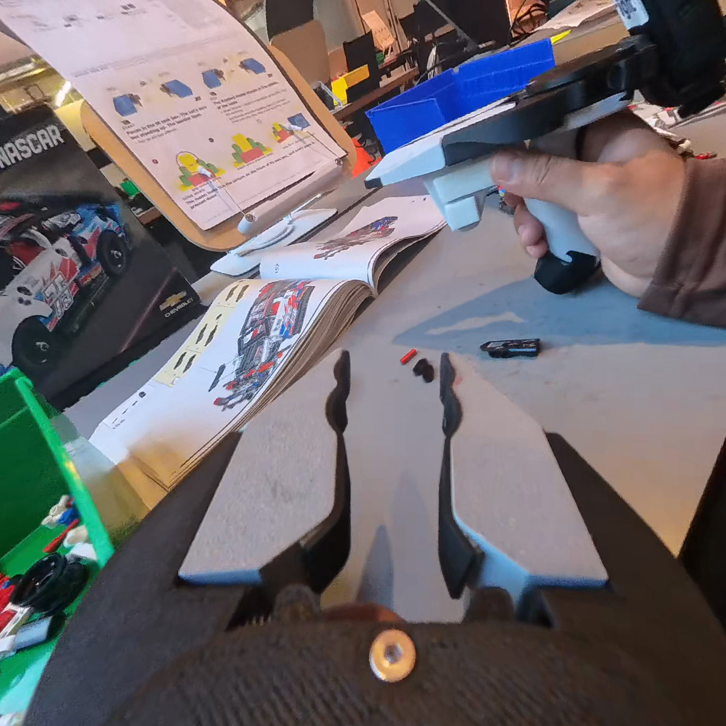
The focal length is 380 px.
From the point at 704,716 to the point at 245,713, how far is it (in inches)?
2.23

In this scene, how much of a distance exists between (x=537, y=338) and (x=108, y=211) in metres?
0.550

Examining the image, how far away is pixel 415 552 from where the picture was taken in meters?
0.175

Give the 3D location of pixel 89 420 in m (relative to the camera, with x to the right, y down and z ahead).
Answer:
(-0.298, 0.066, 0.445)

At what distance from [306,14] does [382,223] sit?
1914mm

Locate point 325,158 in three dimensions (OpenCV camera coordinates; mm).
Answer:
(-56, -324, 646)

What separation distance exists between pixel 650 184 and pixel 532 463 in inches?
7.57

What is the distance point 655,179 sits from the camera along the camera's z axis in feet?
0.620

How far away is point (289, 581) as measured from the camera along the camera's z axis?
0.064 metres

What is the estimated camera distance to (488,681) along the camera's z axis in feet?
0.142

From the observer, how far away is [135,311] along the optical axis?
0.574m

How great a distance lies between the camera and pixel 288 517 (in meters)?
0.072

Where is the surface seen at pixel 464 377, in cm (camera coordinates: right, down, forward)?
(3.1, 0.5, 11.3)

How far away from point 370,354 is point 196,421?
0.157 meters

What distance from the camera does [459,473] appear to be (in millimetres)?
79

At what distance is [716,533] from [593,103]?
0.246 metres

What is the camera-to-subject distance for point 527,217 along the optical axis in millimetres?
254

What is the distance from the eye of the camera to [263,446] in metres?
0.090
